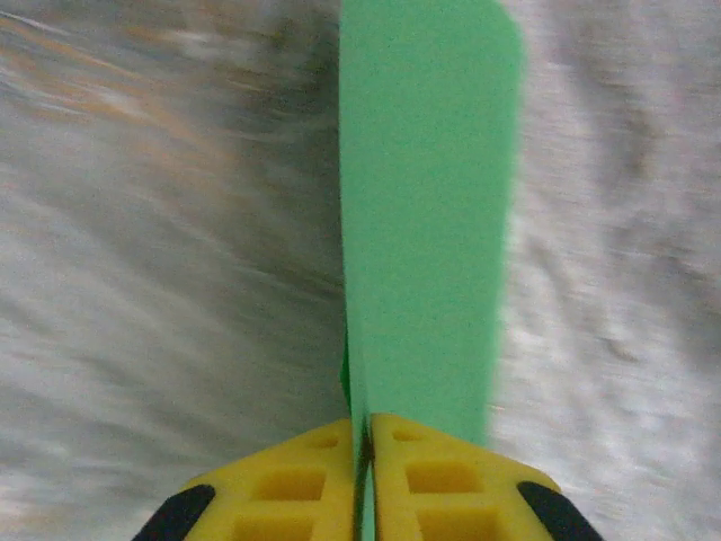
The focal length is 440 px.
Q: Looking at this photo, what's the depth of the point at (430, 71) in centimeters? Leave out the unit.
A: 14
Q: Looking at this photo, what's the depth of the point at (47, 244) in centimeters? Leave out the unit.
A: 9
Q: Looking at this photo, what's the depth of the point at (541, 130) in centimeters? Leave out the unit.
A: 16
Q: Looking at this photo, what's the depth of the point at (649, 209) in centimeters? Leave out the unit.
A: 19
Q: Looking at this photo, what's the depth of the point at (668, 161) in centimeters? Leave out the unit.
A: 20
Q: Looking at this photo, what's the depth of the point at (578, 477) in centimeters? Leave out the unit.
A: 18
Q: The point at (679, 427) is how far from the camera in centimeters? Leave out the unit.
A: 21
